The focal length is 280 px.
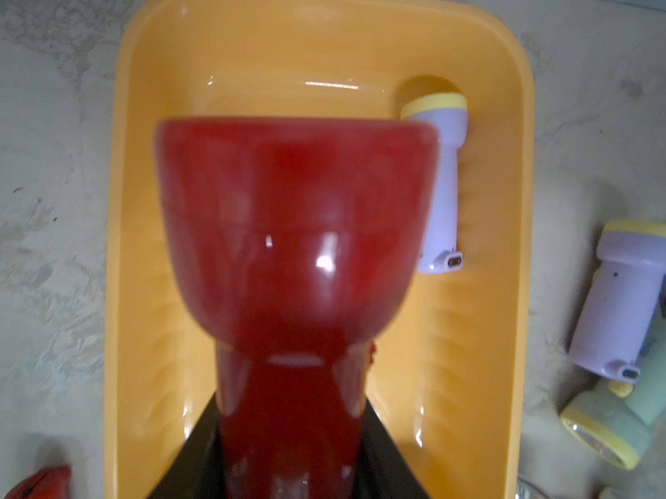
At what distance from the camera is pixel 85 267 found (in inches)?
7.73

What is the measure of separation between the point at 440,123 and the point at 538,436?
269 mm

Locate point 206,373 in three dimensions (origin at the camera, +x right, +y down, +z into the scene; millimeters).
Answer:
(-103, 94, 216)

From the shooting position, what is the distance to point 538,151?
0.268 m

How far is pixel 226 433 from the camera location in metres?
0.062

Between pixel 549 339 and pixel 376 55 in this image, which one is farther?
pixel 549 339

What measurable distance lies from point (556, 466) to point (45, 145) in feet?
1.639

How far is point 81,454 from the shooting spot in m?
0.201

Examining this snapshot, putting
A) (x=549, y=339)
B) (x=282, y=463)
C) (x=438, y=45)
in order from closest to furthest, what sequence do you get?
(x=282, y=463) < (x=438, y=45) < (x=549, y=339)

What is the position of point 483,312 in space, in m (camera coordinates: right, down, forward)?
(0.107, 0.043, 0.223)

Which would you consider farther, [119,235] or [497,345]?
[497,345]

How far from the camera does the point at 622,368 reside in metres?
0.256

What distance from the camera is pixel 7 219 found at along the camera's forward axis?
183 millimetres

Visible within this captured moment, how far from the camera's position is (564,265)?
0.277 m

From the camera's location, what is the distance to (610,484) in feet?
0.966

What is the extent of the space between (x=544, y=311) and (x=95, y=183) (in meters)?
0.390

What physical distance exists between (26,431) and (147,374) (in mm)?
138
